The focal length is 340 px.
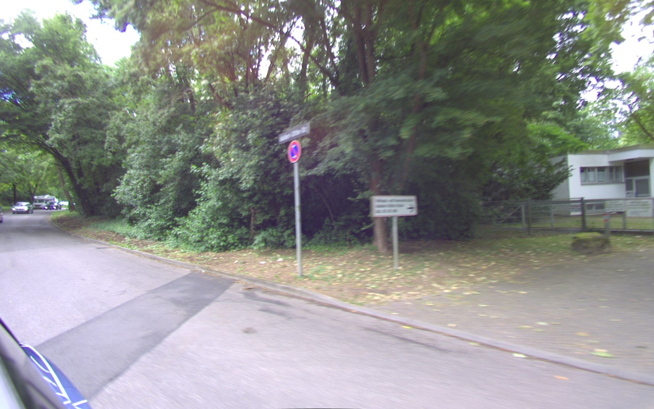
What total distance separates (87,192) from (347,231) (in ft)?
86.0

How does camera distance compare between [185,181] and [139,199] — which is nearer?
[185,181]

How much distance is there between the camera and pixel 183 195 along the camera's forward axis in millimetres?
13710

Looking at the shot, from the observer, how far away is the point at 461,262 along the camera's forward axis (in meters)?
7.76

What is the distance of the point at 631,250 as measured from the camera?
9240 mm

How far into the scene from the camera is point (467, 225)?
1152 cm

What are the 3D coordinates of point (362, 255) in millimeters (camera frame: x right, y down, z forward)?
(985, 1212, 8205)

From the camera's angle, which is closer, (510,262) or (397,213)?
(397,213)

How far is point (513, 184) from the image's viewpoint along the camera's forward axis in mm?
18997

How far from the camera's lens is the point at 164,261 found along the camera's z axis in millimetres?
9750

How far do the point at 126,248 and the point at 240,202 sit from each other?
5409 millimetres

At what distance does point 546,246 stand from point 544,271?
3.17 m

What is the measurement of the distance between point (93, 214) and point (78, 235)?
9.44m

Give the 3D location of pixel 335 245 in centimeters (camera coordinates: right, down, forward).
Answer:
(41, 125, 1027)

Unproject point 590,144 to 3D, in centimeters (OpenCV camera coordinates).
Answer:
(966, -206, 1222)

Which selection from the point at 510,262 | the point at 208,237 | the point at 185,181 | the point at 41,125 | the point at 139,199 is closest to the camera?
the point at 510,262

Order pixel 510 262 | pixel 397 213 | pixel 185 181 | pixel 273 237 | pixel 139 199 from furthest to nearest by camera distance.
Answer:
pixel 139 199, pixel 185 181, pixel 273 237, pixel 510 262, pixel 397 213

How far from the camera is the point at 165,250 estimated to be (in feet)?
39.2

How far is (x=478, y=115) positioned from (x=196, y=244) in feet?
33.3

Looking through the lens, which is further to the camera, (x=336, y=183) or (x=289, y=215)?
(x=336, y=183)

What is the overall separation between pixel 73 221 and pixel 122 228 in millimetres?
15345

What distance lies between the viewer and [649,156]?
71.8ft

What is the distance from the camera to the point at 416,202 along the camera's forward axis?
709cm
